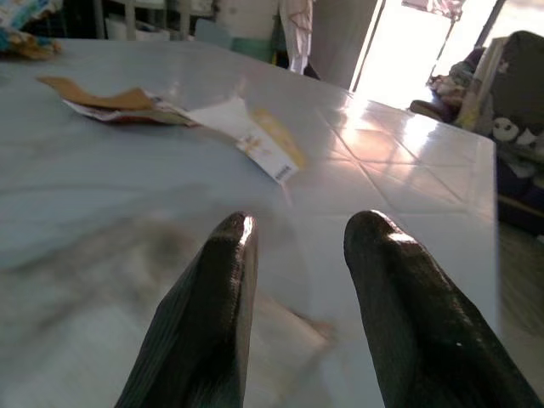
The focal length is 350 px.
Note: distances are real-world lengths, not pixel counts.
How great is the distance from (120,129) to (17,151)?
0.091 metres

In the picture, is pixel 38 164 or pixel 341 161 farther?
pixel 341 161

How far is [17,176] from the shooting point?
0.804 feet

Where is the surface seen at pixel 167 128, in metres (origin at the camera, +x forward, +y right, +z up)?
(0.365, -0.108, 0.078)

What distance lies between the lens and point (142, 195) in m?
0.257

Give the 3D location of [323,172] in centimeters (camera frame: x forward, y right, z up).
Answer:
(36.6, 5.7, 3.2)

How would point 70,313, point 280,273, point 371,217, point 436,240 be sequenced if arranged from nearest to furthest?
point 371,217 < point 70,313 < point 280,273 < point 436,240

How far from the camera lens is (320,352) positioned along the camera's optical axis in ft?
0.581

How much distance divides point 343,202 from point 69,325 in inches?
9.27

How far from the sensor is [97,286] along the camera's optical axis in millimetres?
179

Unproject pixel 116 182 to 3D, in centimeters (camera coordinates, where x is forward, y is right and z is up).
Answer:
(26.4, -11.8, 1.5)

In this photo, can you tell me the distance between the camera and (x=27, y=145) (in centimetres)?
28.1

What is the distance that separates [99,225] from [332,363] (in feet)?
0.532

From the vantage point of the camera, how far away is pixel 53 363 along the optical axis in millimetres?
143

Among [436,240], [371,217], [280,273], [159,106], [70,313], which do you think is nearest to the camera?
[371,217]

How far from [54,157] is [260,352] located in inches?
8.90

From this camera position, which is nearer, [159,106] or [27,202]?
[27,202]

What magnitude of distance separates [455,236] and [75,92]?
407 millimetres

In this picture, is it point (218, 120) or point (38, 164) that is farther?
point (218, 120)

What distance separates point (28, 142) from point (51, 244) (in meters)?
0.137

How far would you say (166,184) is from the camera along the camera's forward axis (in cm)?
27.6

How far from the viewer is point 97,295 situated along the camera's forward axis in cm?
17.5

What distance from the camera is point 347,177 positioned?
37.1 cm
